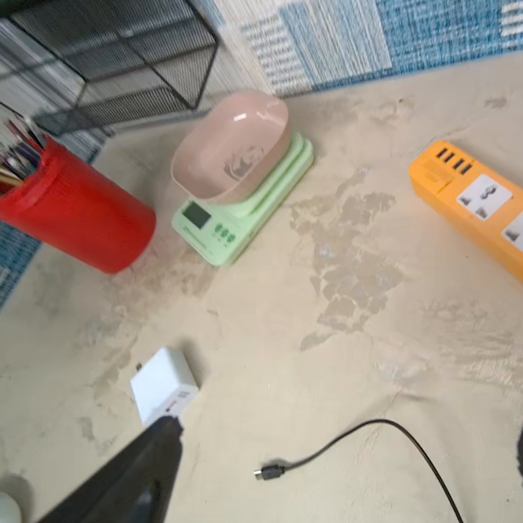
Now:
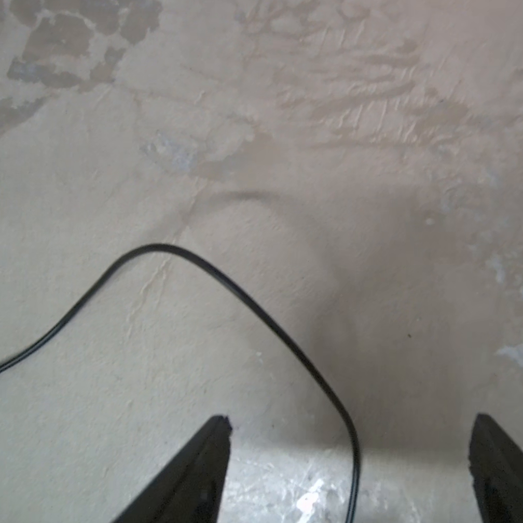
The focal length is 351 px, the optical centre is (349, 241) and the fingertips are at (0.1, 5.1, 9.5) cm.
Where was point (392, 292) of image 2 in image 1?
[498, 470]
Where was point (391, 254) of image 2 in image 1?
[497, 447]
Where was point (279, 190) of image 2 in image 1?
[438, 399]
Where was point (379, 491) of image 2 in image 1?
out of view
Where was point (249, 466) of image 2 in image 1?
out of view
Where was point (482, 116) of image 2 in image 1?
out of view
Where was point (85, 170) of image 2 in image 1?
[344, 371]
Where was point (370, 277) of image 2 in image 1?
[485, 458]
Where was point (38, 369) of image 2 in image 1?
[310, 471]
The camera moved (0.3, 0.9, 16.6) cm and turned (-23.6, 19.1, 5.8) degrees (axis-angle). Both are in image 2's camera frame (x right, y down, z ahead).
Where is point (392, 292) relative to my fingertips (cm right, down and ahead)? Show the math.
Same point in image 1: (498, 470)
Lens distortion: small
Without the rotation = (498, 470) rotated by (23.6, -19.1, -5.8) degrees = (372, 283)
Parallax in x = 372 - 392 = -20 px
Pixels from centre = 372 - 349 = 23 px
Depth = (focal length * move right - pixels from centre * move ahead) / parallax = (351 * 0.3 - 23 * 16.6) / (-20) = (105.3 - 381.8) / (-20) = -276.5 / (-20) = 13.8 cm
Right of the camera = (x - centre x) * depth / focal length = (392 - 349) * 13.8 / 351 = 1.7 cm
Down from the camera = (y - centre y) * depth / focal length = (292 - 241) * 13.8 / 351 = 2.0 cm
Offset = (right, down, depth) - fingertips = (1.7, 2.0, 13.8) - (0.1, 5.1, 9.5) = (1.6, -3.1, 4.3) cm
Would closing now pinch that exact spot? no
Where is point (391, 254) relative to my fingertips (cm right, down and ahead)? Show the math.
Same point in image 1: (497, 447)
Lens distortion: small
Without the rotation = (497, 447) rotated by (23.6, -19.1, -5.8) degrees = (371, 267)
Parallax in x = 371 - 391 = -20 px
Pixels from centre = 371 - 349 = 22 px
Depth = (focal length * move right - pixels from centre * move ahead) / parallax = (351 * 0.3 - 22 * 16.6) / (-20) = (105.3 - 365.2) / (-20) = -259.9 / (-20) = 13.0 cm
Right of the camera = (x - centre x) * depth / focal length = (391 - 349) * 13.0 / 351 = 1.6 cm
Down from the camera = (y - centre y) * depth / focal length = (254 - 241) * 13.0 / 351 = 0.5 cm
Offset = (right, down, depth) - fingertips = (1.6, 0.5, 13.0) - (0.1, 5.1, 9.5) = (1.5, -4.6, 3.5) cm
Would closing now pinch that exact spot? no
